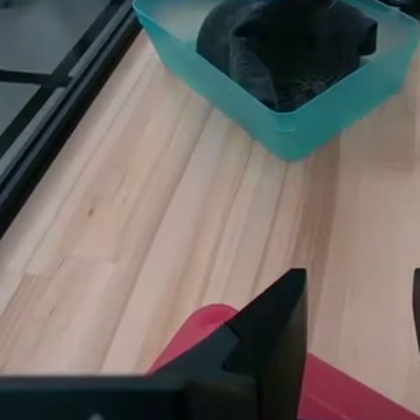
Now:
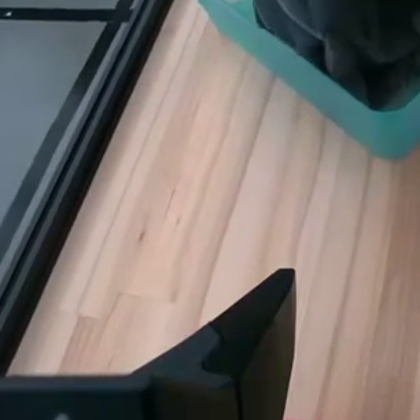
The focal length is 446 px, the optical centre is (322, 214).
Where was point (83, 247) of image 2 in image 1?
[33, 221]
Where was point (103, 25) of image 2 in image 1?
[37, 87]
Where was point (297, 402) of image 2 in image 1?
hidden
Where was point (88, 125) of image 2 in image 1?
[48, 126]
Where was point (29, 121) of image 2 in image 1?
out of view
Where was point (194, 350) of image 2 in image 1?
on the gripper
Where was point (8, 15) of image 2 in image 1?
out of view
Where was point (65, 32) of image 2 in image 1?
out of view
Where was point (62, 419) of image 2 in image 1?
on the gripper
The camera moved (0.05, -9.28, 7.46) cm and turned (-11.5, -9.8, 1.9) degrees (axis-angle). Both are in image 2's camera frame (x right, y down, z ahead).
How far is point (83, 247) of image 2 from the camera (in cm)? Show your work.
Same point in image 1: (33, 221)
Lens distortion: small
Corrected for the turn = (33, 221) rotated by (11.5, 9.8, -1.9) degrees = (127, 141)
Disparity in y = 141 - 247 = -106 px
Pixels from centre = 141 - 214 = -73 px
Depth = (focal length · move down - pixels from centre · move ahead) / disparity = (446 · (-9.28) - (-73) · 7.46) / (-106) = (-4138.88 - (-544.58)) / (-106) = -3594.3 / (-106) = 33.9 cm
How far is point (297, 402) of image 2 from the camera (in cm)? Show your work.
Same point in image 1: hidden, so can't triangulate
Depth by eye ≈ 26.6 cm
